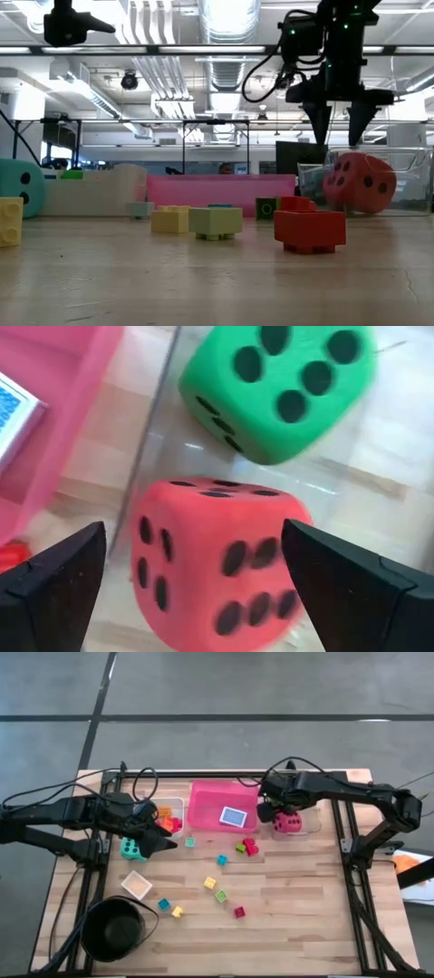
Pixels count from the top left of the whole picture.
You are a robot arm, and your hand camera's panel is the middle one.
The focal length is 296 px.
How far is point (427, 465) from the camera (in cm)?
24.2
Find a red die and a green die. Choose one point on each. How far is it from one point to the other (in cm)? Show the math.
Red die: pixel (215, 556), depth ≈ 13.4 cm
Green die: pixel (277, 385), depth ≈ 14.7 cm
Gap across the image ≈ 8.9 cm
Depth gap = 14.7 - 13.4 = 1.3 cm
Total distance = √(gap across the image² + depth gap²) = √(8.9² + 1.3²) = 9.0 cm
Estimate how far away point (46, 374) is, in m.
0.214
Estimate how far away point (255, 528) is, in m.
0.140
